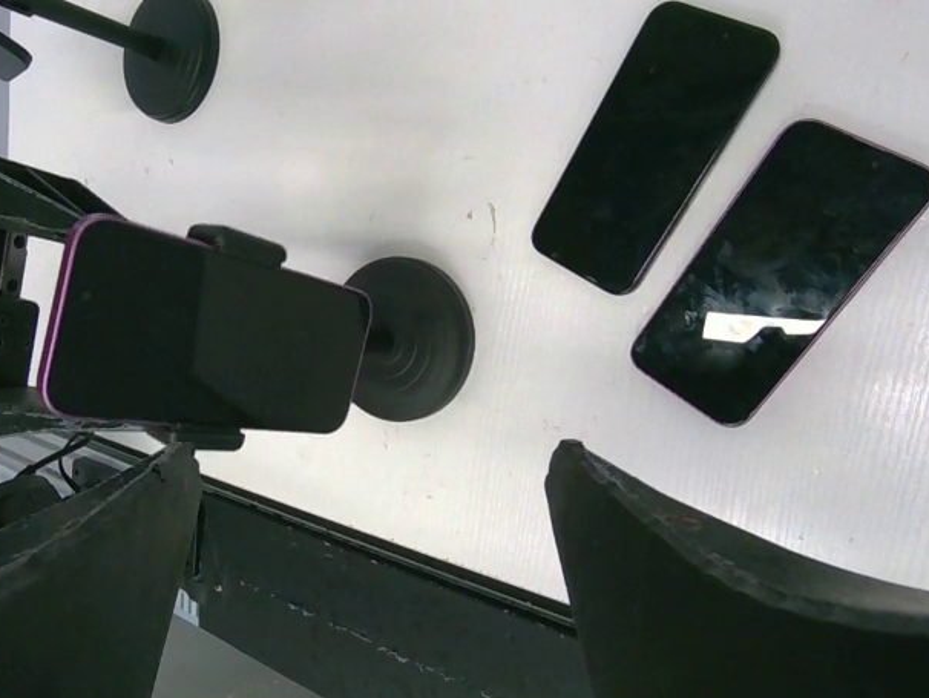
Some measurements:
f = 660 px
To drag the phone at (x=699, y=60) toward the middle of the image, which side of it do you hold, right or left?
left

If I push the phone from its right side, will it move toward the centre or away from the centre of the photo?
toward the centre

